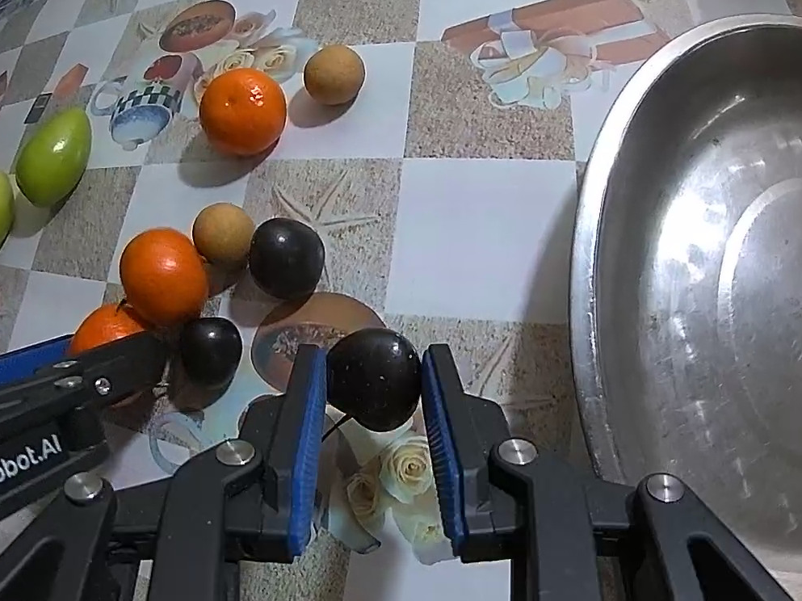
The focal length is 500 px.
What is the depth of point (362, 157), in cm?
19.6
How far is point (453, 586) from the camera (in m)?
0.128
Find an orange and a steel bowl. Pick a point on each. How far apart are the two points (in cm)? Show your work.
Orange: pixel (241, 105), depth ≈ 18.6 cm
Steel bowl: pixel (717, 353), depth ≈ 13.3 cm
Difference in the image plane ≈ 19.0 cm
Depth difference = 18.6 − 13.3 = 5.3 cm
Distance = √(difference in the image plane² + depth difference²) = √(19.0² + 5.3²) = 19.7 cm
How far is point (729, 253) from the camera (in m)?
0.143
